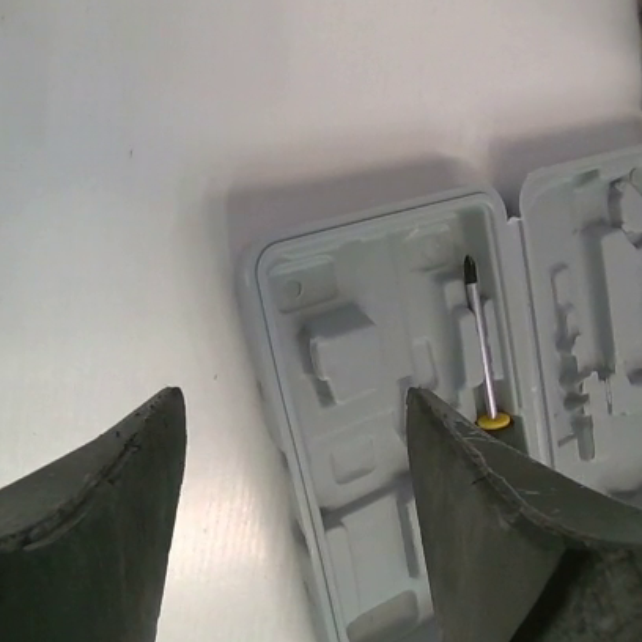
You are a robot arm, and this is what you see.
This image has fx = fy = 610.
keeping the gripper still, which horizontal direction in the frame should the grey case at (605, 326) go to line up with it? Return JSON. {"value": "left"}
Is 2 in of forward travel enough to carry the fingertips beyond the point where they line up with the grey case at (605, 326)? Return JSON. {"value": false}
